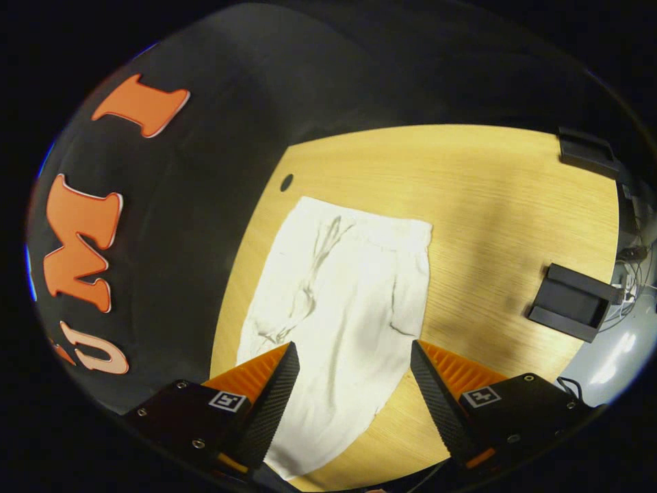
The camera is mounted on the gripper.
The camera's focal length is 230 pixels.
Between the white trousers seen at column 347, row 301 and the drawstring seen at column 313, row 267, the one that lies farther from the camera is the drawstring.
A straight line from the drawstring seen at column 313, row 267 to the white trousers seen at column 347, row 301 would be 3.6 in long.
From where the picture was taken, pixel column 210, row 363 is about 26.0 in away.
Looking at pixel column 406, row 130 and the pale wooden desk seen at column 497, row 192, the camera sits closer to the pale wooden desk seen at column 497, row 192.
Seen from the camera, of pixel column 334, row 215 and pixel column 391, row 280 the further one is pixel column 334, row 215.
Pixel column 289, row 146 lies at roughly 26.2 in from the camera.
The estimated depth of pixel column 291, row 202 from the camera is 19.2 in.
